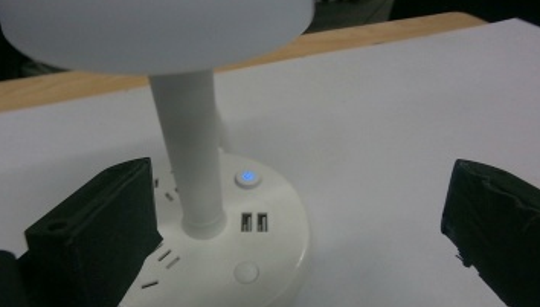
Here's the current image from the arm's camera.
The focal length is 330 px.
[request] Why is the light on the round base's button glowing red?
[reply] It isn't red; the light on that button is glowing blue.
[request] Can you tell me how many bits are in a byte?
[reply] Eight bits
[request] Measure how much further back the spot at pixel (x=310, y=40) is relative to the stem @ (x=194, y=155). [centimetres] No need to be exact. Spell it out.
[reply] Thirty-two centimetres.
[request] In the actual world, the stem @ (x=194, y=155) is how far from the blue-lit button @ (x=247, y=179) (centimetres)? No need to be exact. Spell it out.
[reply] Seven centimetres.
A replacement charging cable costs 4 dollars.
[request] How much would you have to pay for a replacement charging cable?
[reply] A replacement charging cable costs 4 dollars.
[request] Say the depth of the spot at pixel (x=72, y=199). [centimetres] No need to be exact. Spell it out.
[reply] Seven centimetres.
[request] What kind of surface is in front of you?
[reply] A white tabletop
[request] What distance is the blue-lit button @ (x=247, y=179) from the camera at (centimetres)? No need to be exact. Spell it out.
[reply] Twenty centimetres.
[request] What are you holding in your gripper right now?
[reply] I'm not holding anything; my jaws are open and empty.
